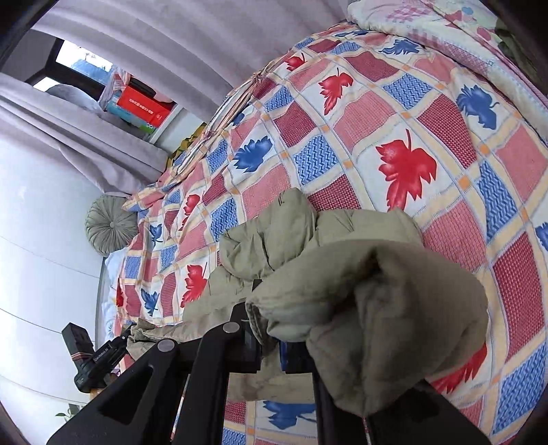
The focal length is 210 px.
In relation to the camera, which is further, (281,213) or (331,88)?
(331,88)

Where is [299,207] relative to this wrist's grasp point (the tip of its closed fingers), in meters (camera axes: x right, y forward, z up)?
(0.050, 0.219, 0.081)

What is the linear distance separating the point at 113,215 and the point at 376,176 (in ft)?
4.07

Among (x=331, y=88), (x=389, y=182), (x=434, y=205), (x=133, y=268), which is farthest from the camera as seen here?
(x=133, y=268)

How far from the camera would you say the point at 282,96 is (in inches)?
21.40

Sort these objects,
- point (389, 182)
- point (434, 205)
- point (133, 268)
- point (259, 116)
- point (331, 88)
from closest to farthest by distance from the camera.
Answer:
point (434, 205) < point (389, 182) < point (331, 88) < point (259, 116) < point (133, 268)

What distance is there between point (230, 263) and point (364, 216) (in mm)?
273

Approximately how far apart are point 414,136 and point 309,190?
0.24 meters

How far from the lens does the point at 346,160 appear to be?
37.9 cm

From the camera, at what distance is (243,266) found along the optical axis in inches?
16.24

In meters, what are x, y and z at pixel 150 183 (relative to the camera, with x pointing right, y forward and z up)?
(-0.719, 1.113, 0.310)

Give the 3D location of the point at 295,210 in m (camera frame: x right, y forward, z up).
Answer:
(0.044, 0.347, 0.039)

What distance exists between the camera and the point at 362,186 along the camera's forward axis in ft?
1.13

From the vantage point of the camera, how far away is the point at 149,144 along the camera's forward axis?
3.316 ft

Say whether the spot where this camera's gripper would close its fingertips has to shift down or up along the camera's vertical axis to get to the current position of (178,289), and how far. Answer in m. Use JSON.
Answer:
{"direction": "down", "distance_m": 0.139}

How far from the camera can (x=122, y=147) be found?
89.6 cm

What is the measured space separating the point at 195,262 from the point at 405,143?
601 mm

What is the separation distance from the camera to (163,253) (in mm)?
716

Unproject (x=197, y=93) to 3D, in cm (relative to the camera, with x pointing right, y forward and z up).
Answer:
(-31.4, 74.5, 62.2)

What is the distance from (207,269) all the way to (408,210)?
50.9cm

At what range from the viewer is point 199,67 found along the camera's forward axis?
62.7cm

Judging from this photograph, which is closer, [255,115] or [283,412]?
[283,412]

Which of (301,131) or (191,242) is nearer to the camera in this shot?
(301,131)

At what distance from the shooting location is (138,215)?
93.5cm

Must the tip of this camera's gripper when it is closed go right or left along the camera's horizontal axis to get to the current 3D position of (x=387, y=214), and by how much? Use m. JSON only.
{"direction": "right", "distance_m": 0.163}

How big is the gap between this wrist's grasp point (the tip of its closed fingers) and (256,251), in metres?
0.28

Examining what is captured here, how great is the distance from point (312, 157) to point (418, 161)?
23.0 centimetres
